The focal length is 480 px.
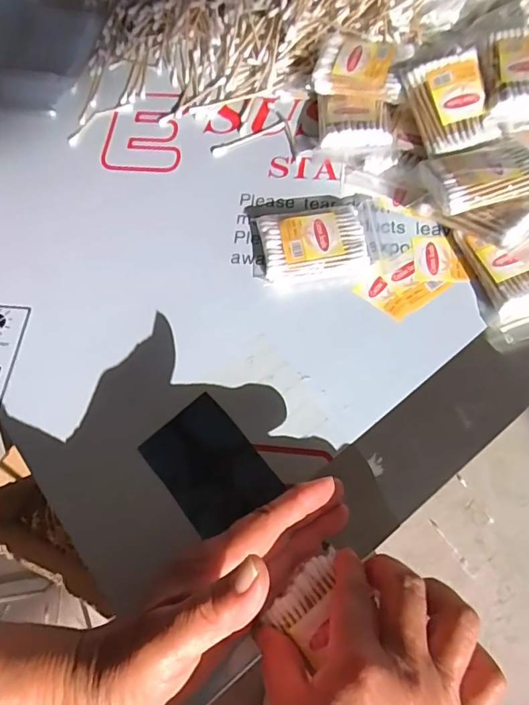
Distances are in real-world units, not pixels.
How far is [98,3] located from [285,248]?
1.179ft

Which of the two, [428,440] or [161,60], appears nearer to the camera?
[428,440]

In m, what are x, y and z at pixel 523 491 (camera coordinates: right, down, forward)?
(0.399, 0.214, 0.737)

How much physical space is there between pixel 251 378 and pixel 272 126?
0.754 feet

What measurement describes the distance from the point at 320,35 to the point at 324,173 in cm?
12.6

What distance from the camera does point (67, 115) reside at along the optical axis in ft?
1.43

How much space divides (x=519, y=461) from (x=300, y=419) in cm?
58.8

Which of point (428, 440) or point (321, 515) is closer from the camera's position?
point (321, 515)

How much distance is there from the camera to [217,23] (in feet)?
1.45

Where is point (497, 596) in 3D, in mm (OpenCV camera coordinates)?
(328, 344, 676)

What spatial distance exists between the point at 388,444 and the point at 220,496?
0.12 metres

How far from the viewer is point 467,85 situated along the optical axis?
14.18 inches

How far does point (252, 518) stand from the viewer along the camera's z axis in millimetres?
248

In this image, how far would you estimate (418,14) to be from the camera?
16.68 inches

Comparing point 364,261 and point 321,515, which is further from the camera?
point 364,261

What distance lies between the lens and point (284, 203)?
389 mm

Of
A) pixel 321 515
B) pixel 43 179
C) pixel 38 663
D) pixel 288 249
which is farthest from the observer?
pixel 43 179

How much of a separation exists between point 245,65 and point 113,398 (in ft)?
1.06

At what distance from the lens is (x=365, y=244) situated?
13.89 inches

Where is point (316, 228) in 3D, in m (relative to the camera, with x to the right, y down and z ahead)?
(0.039, -0.093, 0.359)

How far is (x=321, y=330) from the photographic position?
349 mm

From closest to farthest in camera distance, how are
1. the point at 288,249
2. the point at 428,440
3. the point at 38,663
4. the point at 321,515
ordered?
the point at 38,663, the point at 321,515, the point at 428,440, the point at 288,249

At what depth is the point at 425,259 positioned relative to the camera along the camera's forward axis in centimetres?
36.4
